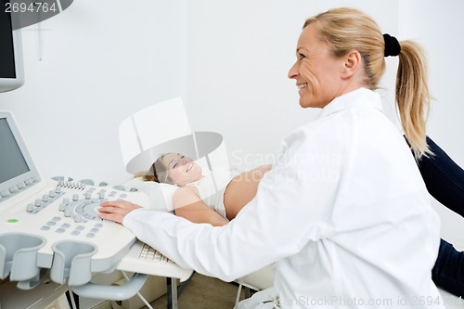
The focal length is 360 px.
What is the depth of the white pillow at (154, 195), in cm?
126.6
